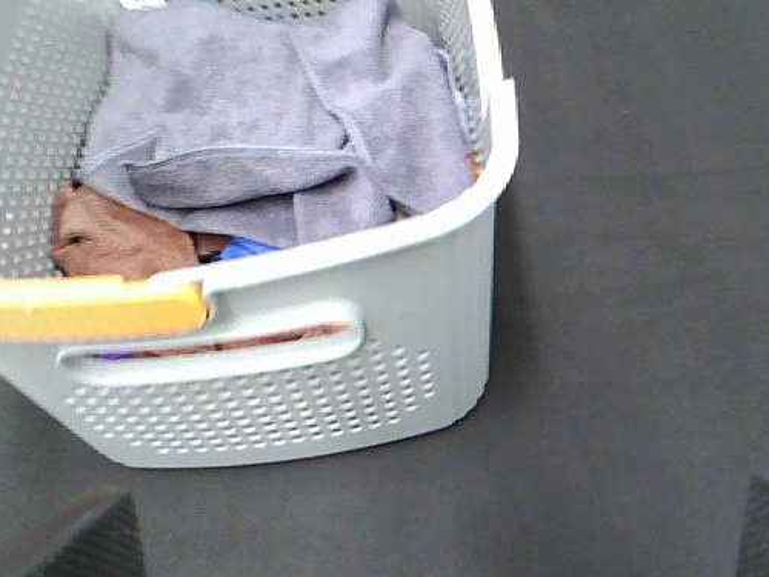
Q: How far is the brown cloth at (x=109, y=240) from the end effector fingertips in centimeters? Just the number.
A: 38.5
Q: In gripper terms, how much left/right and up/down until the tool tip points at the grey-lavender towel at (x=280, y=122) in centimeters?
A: 9.5 to the left and 2.7 up
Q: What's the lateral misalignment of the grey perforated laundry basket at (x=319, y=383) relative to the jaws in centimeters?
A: 5.1 to the left
